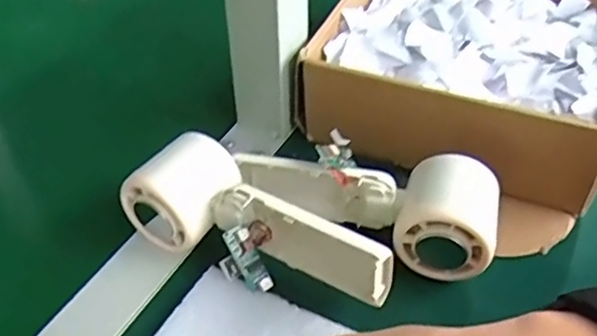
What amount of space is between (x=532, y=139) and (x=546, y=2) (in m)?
0.18

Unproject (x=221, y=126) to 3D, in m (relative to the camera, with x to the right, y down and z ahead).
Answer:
(-0.057, -0.031, 0.469)

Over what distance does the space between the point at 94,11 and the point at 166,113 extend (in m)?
0.18

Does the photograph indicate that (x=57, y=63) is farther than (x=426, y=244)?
Yes

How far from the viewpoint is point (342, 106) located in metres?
0.43

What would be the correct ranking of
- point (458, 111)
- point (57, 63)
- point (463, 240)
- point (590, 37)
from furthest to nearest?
point (57, 63) > point (590, 37) > point (458, 111) > point (463, 240)

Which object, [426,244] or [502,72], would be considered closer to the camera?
[426,244]

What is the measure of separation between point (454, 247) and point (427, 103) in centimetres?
9.7

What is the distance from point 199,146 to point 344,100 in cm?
10.6

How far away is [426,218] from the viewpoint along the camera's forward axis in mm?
348

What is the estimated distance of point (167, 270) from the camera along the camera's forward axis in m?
0.37

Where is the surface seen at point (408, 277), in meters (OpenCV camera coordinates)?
(0.066, 0.066, 0.376)

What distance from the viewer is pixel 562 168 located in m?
0.39

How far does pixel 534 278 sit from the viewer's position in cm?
38.2

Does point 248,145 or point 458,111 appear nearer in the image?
point 458,111

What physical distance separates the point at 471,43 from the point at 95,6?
37.6 cm

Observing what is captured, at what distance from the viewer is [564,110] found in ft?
1.33

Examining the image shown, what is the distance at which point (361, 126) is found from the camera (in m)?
0.43

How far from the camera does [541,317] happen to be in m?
0.23

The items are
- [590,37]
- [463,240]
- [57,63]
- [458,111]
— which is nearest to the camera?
[463,240]

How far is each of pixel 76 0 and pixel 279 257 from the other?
396mm

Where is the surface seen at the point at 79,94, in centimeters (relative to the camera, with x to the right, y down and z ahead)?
(-20.3, -6.8, 58.2)

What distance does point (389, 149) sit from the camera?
437 millimetres
